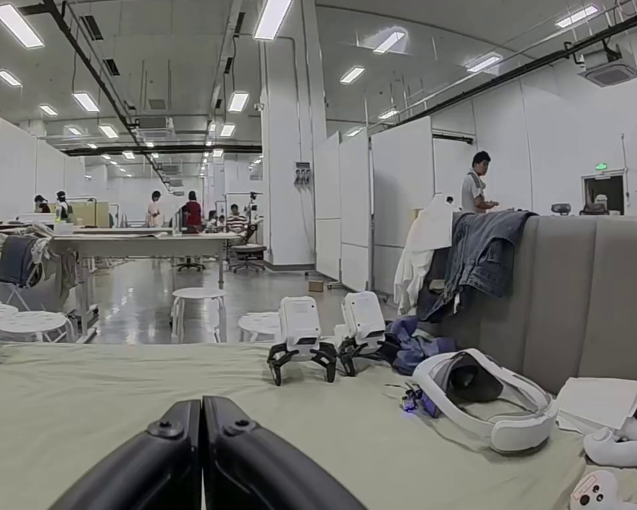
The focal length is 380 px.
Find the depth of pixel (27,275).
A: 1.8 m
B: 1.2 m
A
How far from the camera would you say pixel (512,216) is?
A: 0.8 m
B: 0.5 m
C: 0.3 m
A
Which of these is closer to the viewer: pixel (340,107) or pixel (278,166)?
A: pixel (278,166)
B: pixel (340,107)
A
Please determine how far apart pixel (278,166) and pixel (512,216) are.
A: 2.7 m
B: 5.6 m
B
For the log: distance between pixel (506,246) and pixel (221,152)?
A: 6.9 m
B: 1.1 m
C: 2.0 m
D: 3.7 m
A
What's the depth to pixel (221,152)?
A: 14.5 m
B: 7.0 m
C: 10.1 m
B
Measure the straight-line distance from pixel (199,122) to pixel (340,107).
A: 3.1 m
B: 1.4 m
A
